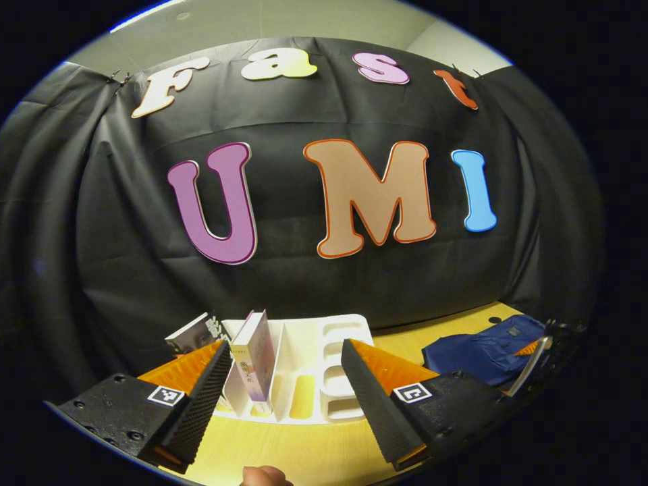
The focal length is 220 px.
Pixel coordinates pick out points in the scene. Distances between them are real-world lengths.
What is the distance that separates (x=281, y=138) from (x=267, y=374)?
0.613m

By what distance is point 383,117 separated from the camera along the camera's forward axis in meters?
0.487

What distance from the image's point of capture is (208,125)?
1.471 feet

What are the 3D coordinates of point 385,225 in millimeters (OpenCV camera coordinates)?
(154, -48, 524)

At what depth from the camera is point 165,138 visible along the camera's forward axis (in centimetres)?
43.7

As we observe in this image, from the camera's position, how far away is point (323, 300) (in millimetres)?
572

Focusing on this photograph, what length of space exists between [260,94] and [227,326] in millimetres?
719

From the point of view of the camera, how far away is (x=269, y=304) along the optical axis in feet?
1.880

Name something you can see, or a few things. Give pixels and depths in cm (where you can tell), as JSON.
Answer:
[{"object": "pale book", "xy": [256, 358], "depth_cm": 30.8}, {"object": "yellow table", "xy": [291, 452]}, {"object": "white bookshelf", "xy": [325, 378], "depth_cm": 29.8}, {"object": "blue schoolbag", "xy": [484, 351]}]

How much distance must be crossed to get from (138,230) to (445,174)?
932 mm

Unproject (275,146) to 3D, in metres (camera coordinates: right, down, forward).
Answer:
(-0.110, -0.271, 0.470)

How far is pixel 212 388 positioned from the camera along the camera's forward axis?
0.259ft

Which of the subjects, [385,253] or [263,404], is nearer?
[263,404]

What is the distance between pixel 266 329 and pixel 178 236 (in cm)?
38.3

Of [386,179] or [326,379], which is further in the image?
[386,179]

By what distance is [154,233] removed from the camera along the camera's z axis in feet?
1.602

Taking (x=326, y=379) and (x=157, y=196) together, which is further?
(x=157, y=196)

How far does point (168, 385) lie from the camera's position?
6.0 centimetres
